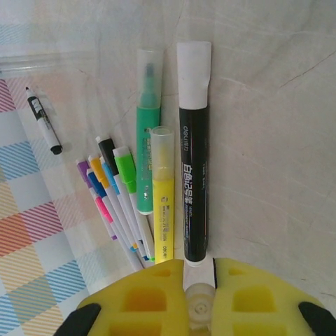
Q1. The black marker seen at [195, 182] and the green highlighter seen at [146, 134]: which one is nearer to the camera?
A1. The black marker sits closer.

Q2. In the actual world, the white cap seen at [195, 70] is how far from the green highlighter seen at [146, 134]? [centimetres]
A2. About 6.4 cm apart.

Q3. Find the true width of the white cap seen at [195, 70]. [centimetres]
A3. Just about 1.6 cm.

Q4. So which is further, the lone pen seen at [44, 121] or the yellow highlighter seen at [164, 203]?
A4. The lone pen lies farther out.

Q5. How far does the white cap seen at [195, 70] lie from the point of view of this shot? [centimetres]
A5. I'd say 13.6 cm.

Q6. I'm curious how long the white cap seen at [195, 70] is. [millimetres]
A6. Best guess, 32 mm.

